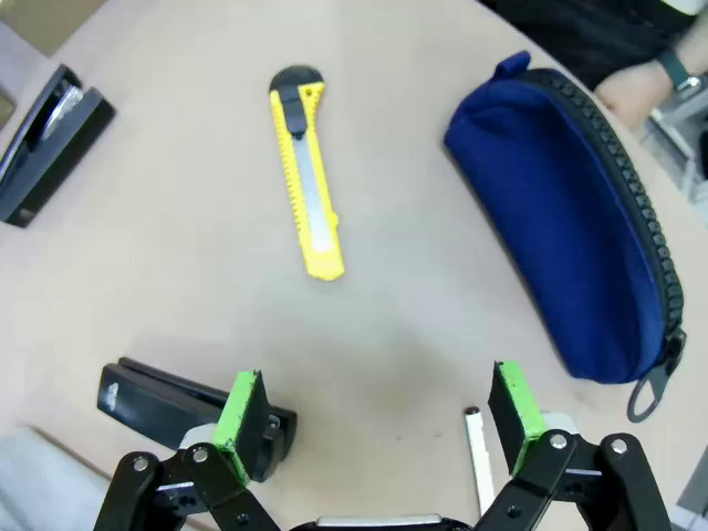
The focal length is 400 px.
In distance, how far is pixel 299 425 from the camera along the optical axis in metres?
0.238

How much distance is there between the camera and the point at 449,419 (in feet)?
0.817

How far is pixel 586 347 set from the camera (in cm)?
23.5

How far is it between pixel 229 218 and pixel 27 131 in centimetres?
16.4

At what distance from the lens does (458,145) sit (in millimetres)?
251

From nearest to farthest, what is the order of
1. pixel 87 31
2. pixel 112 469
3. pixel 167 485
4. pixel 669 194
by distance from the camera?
1. pixel 167 485
2. pixel 112 469
3. pixel 87 31
4. pixel 669 194

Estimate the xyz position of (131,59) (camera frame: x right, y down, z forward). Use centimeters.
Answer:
(-17.5, -16.7, 24.9)

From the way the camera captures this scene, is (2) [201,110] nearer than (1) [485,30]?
Yes

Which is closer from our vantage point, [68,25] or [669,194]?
[68,25]

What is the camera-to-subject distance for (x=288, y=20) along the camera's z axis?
26.6 cm

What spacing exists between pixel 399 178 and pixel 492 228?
7.3cm

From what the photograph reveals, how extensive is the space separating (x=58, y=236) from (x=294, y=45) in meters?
0.222

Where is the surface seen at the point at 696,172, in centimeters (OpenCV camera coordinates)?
(159.9, -47.4, 134.6)

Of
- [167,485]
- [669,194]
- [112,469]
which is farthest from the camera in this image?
[669,194]

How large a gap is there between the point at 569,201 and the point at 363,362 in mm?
160

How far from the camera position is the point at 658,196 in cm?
29.4

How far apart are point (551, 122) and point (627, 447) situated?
0.182 meters

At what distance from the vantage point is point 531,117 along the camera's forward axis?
208 mm

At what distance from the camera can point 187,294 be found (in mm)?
238

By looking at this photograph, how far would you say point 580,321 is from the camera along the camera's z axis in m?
0.233

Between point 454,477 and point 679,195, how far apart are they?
33.7cm

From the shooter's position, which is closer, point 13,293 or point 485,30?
point 13,293

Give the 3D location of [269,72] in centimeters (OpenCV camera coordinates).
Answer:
(-6.1, -14.4, 26.0)
